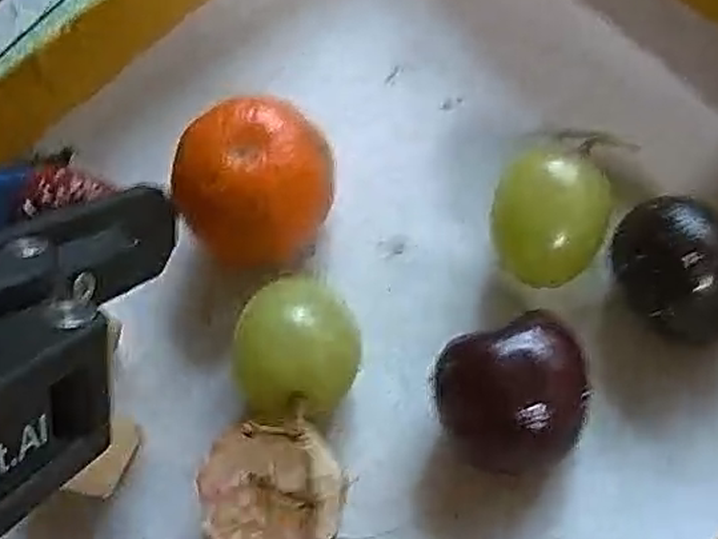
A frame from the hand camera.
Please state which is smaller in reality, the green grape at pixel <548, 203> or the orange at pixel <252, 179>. green grape
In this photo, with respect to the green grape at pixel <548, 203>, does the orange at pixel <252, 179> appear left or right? left
